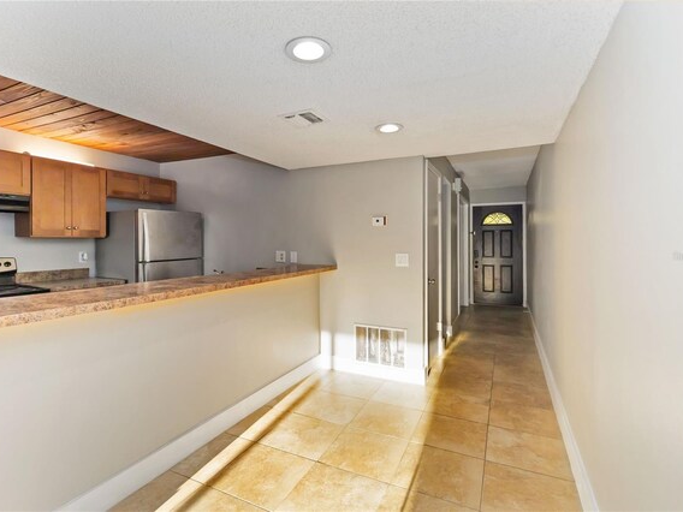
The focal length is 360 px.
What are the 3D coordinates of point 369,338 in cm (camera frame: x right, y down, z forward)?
(27, 82, 362)

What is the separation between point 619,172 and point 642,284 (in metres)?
0.43

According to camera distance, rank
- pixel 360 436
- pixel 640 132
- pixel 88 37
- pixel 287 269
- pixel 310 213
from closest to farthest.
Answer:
pixel 640 132 → pixel 88 37 → pixel 360 436 → pixel 287 269 → pixel 310 213

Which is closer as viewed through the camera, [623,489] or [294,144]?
[623,489]

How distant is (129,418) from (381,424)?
1637 millimetres

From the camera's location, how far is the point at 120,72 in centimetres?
166

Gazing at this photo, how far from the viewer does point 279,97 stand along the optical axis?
198 cm

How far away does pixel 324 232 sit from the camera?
12.3 feet

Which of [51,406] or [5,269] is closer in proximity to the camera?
[51,406]

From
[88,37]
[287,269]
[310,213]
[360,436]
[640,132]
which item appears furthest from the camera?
[310,213]

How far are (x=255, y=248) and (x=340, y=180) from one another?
1292 millimetres

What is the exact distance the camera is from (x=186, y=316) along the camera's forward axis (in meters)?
2.20

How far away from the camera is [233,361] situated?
260cm

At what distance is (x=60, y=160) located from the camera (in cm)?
362

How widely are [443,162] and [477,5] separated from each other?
3.11 metres

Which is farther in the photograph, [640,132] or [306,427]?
[306,427]

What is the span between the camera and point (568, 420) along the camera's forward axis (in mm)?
2321

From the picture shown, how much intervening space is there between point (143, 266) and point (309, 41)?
3315mm

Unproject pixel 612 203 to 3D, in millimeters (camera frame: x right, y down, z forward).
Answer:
(1012, -195, 1392)

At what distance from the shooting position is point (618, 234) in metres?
1.32

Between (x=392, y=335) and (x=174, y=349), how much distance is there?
6.67 feet

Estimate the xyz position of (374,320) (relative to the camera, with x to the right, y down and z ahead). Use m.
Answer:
(0.32, 0.63, 3.56)

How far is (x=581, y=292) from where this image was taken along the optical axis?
1.93 m
